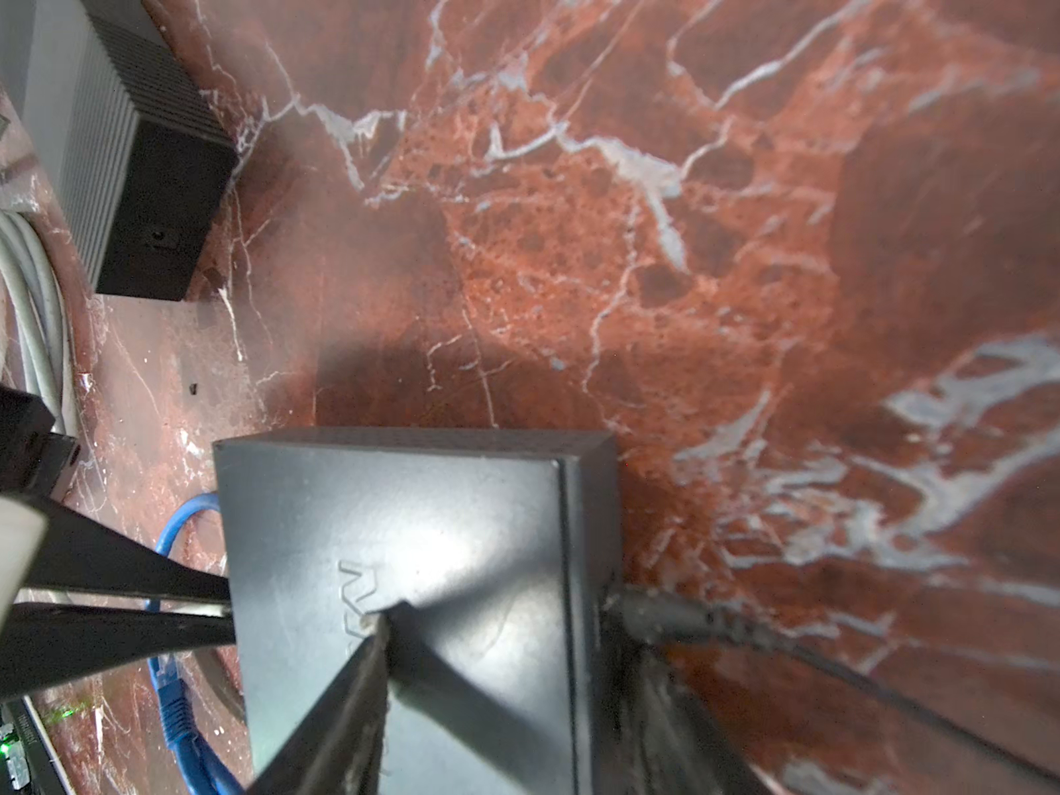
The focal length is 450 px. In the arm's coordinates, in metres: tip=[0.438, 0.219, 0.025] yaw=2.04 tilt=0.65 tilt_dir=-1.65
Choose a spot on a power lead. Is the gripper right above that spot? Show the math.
Power lead: at (658, 617)
Where the gripper would land: (496, 657)
Error right in the picture ~ 0.030 m
Error up in the picture ~ 0.015 m
Picture right, in the arm's axes = (cos(yaw), sin(yaw)) = (cos(2.04), sin(2.04)) = (-0.452, 0.892)
Picture up, in the arm's axes = (-sin(yaw), cos(yaw)) = (-0.892, -0.452)
Move = error right * picture right + error up * picture up = 0.030 * (-0.452, 0.892) + 0.015 * (-0.892, -0.452) = (-0.027, 0.020) m
Target = tip + move = (0.438, 0.219) + (-0.027, 0.020) = (0.411, 0.239) m
Distance to move = sqrt((-0.027)**2 + 0.020**2) = 0.034 m
Lined up (within 0.02 m)? 0.034 >= 0.02, so no
